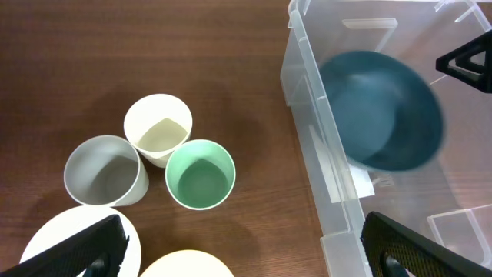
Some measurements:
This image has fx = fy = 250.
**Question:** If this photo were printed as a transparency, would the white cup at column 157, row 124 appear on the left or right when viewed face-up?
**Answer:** left

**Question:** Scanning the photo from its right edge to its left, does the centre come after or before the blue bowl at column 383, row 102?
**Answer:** after

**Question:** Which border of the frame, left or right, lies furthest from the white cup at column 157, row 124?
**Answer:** right

